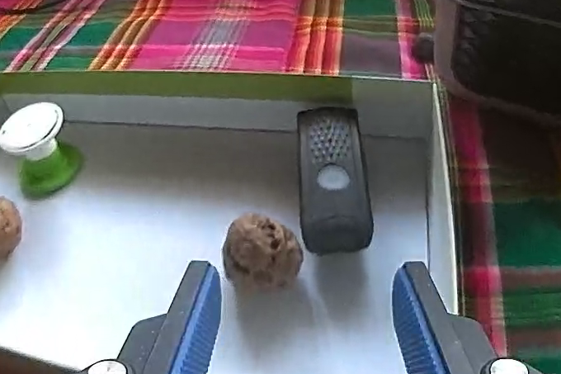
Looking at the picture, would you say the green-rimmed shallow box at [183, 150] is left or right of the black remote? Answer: left
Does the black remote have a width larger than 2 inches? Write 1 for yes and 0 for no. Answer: 0
